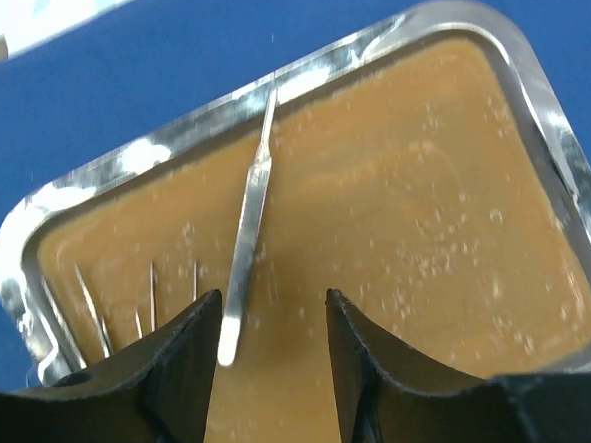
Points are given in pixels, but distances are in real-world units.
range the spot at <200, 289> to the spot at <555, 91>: 189 mm
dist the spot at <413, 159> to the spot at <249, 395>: 134 mm
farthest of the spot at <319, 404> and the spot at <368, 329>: The spot at <319, 404>
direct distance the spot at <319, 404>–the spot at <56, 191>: 154 mm
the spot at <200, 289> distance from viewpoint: 182 mm
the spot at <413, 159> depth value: 180 mm
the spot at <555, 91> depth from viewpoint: 180 mm
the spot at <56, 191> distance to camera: 172 mm
